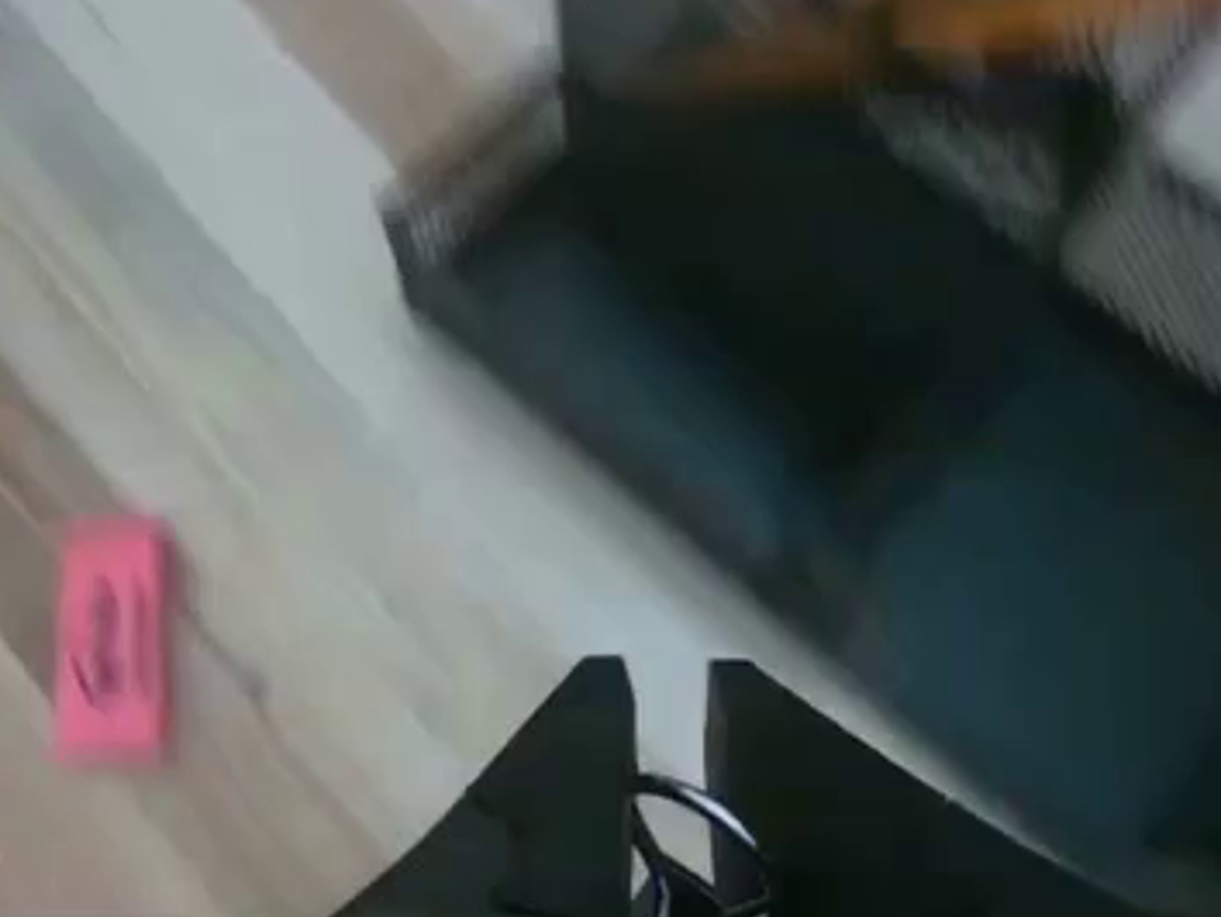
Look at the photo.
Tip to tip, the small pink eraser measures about fifty-two millimetres.
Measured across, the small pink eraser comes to twenty-two millimetres.
